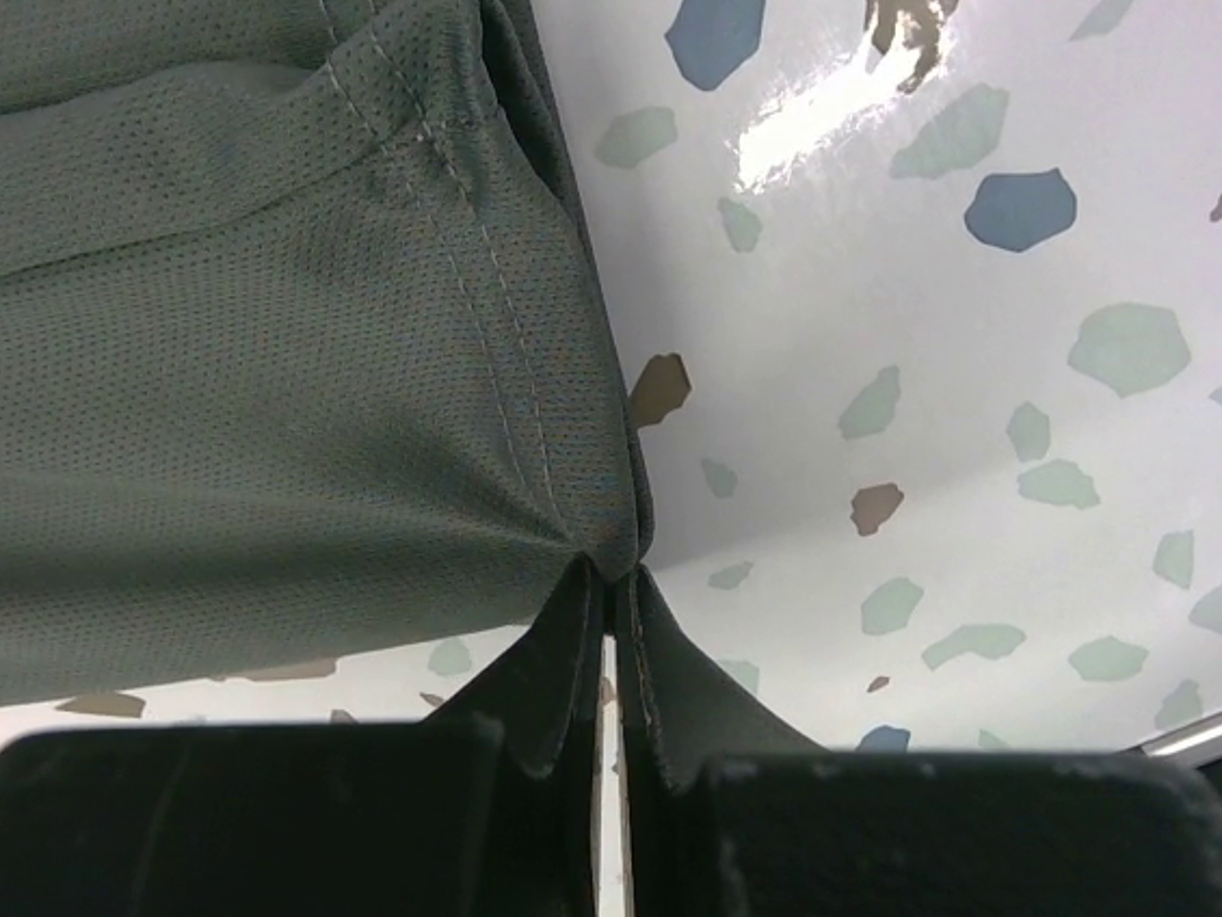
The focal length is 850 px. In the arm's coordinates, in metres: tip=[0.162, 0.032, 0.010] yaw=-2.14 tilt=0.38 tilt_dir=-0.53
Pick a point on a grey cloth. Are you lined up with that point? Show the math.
Grey cloth: at (267, 394)
Going straight down, the gripper lands at: (611, 566)
Offset right in the image: about -0.055 m
Offset up in the image: about 0.035 m
Image right, in the arm's axes = (cos(yaw), sin(yaw)) = (cos(-2.14), sin(-2.14)) = (-0.539, -0.842)
Image up, in the arm's axes = (-sin(yaw), cos(yaw)) = (0.842, -0.539)
Move = offset right * image right + offset up * image up = -0.055 * (-0.539, -0.842) + 0.035 * (0.842, -0.539) = (0.059, 0.027) m
Target = tip + move = (0.162, 0.032) + (0.059, 0.027) = (0.221, 0.059) m
Distance to move = sqrt(0.059^2 + 0.027^2) = 0.065 m
Lined up (within 0.02 m)? 0.065 >= 0.02, so no
